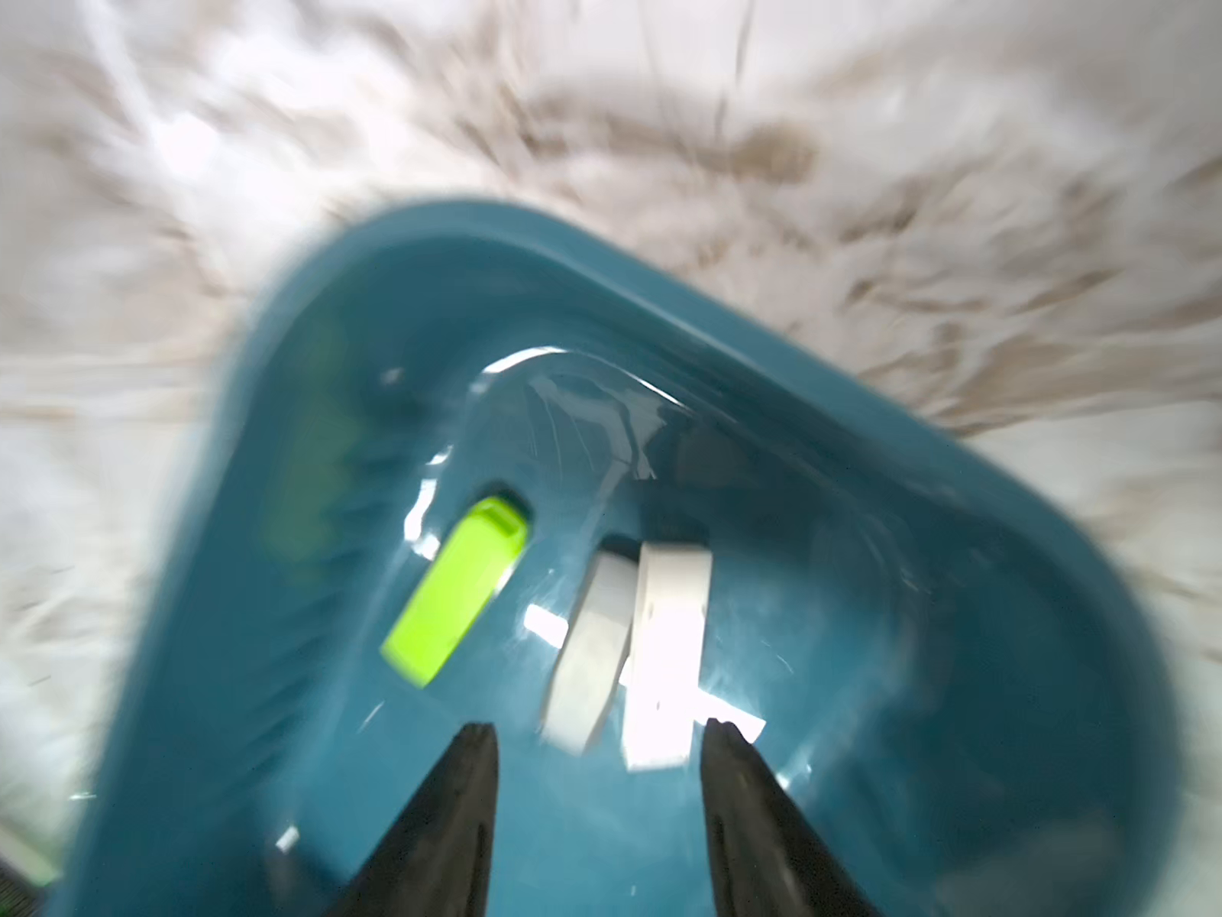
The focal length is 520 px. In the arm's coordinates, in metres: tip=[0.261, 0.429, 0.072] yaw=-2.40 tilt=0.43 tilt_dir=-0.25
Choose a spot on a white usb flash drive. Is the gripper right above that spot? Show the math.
White usb flash drive: at (666, 658)
Going straight down, the gripper lands at: (645, 642)
Error right in the picture: about 0.006 m
Error up in the picture: about -0.004 m
Picture right, in the arm's axes = (cos(yaw), sin(yaw)) = (cos(-2.40), sin(-2.40)) = (-0.737, -0.675)
Picture up, in the arm's axes = (-sin(yaw), cos(yaw)) = (0.675, -0.737)
Move = error right * picture right + error up * picture up = 0.006 * (-0.737, -0.675) + (-0.004) * (0.675, -0.737) = (-0.007, -0.001) m
Goal = tip + move = (0.261, 0.429) + (-0.007, -0.001) = (0.254, 0.428) m
Length of the move = sqrt((-0.007)^2 + (-0.001)^2) = 0.007 m
Lined up (within 0.02 m)? 0.007 < 0.02, so yes
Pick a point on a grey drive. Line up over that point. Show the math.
Grey drive: at (589, 644)
Going straight down, the gripper lands at: (645, 642)
Error right in the picture: about -0.016 m
Error up in the picture: about -0.004 m
Picture right, in the arm's axes = (cos(yaw), sin(yaw)) = (cos(-2.40), sin(-2.40)) = (-0.737, -0.675)
Picture up, in the arm's axes = (-sin(yaw), cos(yaw)) = (0.675, -0.737)
Move = error right * picture right + error up * picture up = -0.016 * (-0.737, -0.675) + (-0.004) * (0.675, -0.737) = (0.009, 0.014) m
Goal = tip + move = (0.261, 0.429) + (0.009, 0.014) = (0.270, 0.443) m
Length of the move = sqrt(0.009^2 + 0.014^2) = 0.017 m
Lined up to begin with (within 0.02 m)? 0.017 < 0.02, so yes
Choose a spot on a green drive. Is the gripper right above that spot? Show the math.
Green drive: at (455, 593)
Going straight down, the gripper lands at: (645, 642)
Error right in the picture: about -0.056 m
Error up in the picture: about 0.007 m
Picture right, in the arm's axes = (cos(yaw), sin(yaw)) = (cos(-2.40), sin(-2.40)) = (-0.737, -0.675)
Picture up, in the arm's axes = (-sin(yaw), cos(yaw)) = (0.675, -0.737)
Move = error right * picture right + error up * picture up = -0.056 * (-0.737, -0.675) + 0.007 * (0.675, -0.737) = (0.046, 0.033) m
Goal = tip + move = (0.261, 0.429) + (0.046, 0.033) = (0.307, 0.462) m
Length of the move = sqrt(0.046^2 + 0.033^2) = 0.057 m
Lined up (within 0.02 m)? 0.057 >= 0.02, so no
